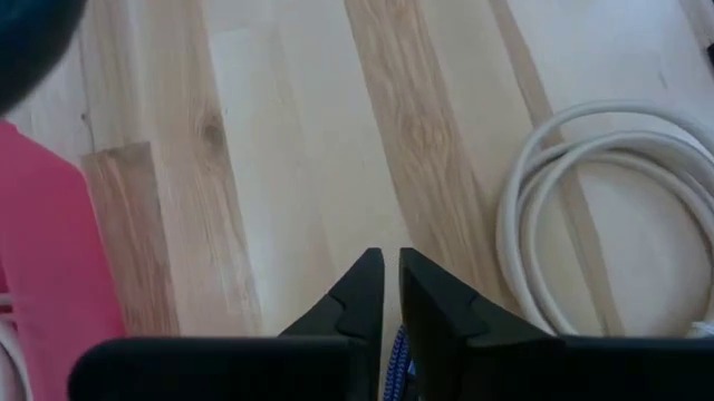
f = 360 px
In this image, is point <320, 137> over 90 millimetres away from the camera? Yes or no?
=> yes
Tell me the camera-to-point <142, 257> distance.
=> 201 millimetres
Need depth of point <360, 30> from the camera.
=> 226 millimetres
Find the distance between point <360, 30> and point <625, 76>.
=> 169 millimetres
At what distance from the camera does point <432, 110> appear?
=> 219 millimetres
